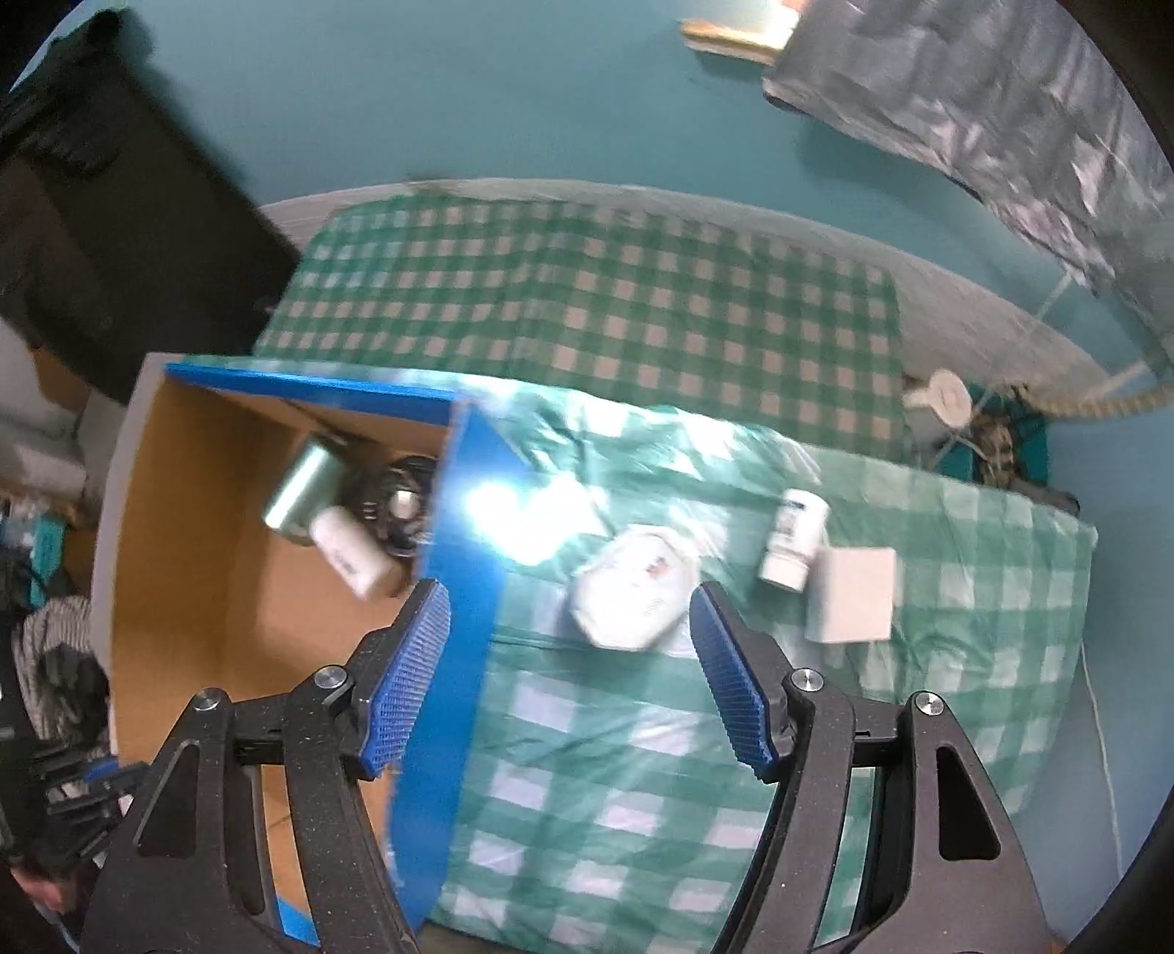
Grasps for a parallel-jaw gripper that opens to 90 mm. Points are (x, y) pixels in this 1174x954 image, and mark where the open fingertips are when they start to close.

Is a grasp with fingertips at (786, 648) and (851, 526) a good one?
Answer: Yes

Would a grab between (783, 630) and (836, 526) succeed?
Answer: Yes

